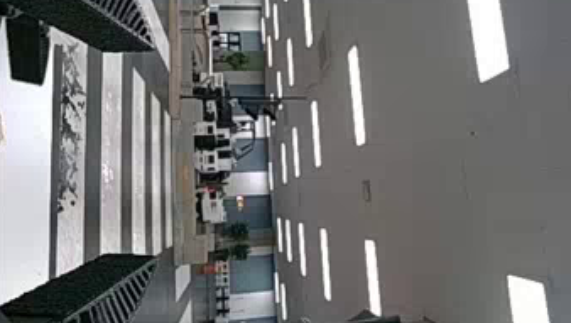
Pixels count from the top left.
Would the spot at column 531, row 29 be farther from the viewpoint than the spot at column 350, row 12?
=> no
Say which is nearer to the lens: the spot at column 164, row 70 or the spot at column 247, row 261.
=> The spot at column 164, row 70 sits closer.
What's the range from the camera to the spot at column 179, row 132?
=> About 7.16 meters.
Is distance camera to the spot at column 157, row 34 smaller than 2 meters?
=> no
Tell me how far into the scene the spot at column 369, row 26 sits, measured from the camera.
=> I'd say 4.18 meters.
